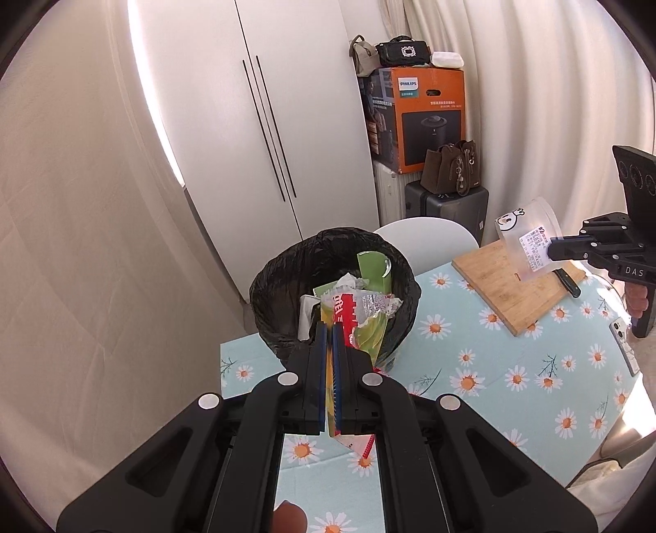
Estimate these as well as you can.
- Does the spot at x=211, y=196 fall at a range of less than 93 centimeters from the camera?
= No.
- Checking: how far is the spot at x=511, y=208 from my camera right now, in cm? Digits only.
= 96.3
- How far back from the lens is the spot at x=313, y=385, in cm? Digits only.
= 8.2
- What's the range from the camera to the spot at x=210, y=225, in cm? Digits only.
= 128.8
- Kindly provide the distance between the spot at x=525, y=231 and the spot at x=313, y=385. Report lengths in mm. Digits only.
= 234
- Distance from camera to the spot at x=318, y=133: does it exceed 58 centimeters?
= Yes.
